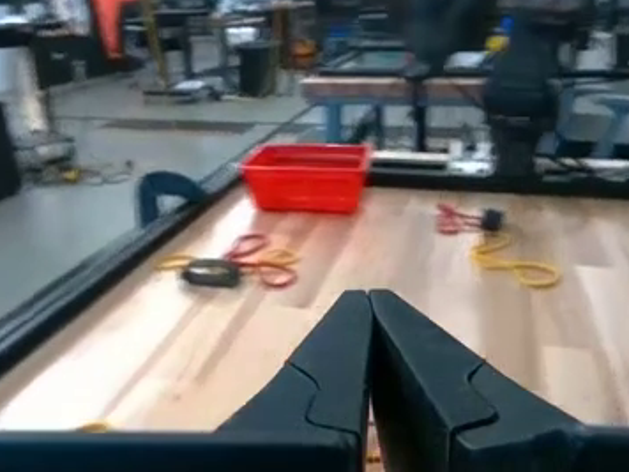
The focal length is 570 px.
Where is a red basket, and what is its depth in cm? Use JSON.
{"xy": [303, 177], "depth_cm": 66.0}
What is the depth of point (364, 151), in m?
0.743
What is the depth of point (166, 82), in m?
5.670
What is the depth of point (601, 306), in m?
0.464
